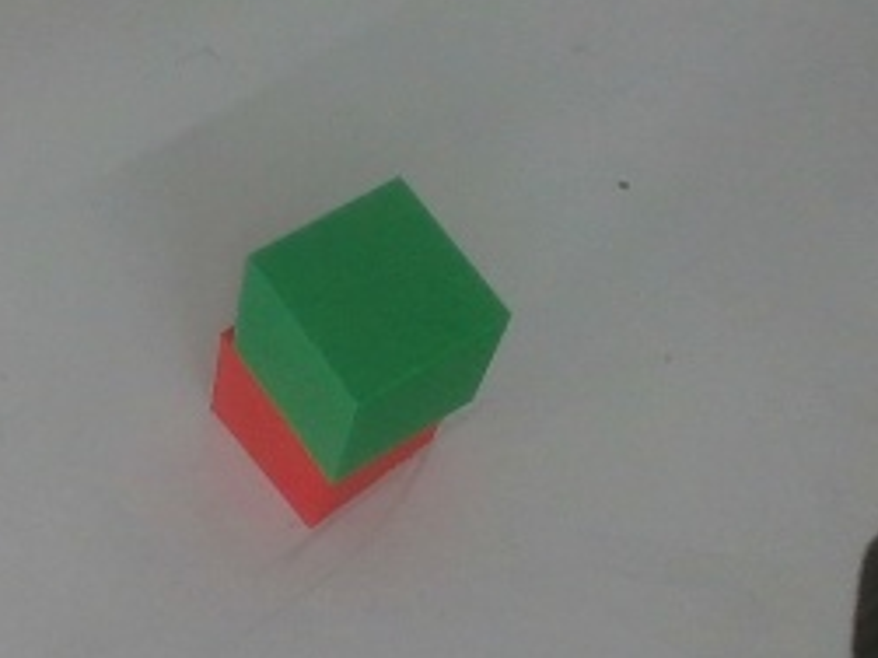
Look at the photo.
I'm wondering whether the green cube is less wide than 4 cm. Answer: nope
